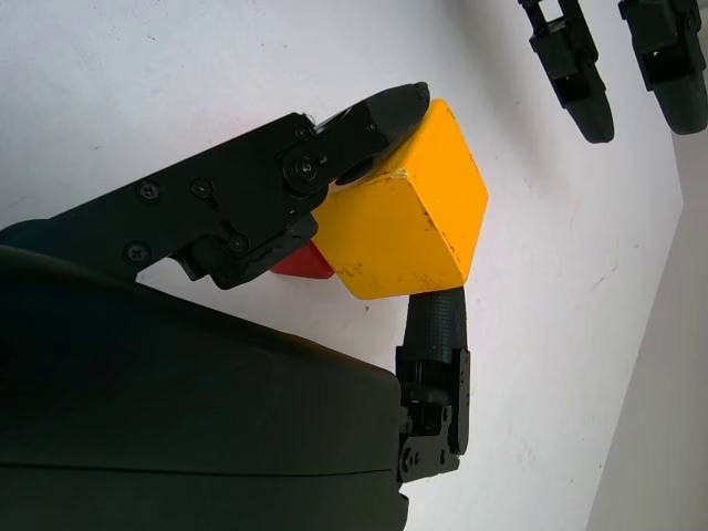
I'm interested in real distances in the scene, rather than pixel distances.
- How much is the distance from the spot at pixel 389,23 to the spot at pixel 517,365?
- 31.2 centimetres
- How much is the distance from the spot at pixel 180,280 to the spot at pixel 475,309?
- 24.1 centimetres
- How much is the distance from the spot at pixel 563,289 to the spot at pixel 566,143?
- 15.9 centimetres
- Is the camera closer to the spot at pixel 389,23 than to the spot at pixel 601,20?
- yep
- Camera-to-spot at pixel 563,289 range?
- 47.9 centimetres
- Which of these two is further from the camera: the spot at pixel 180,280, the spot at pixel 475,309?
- the spot at pixel 475,309
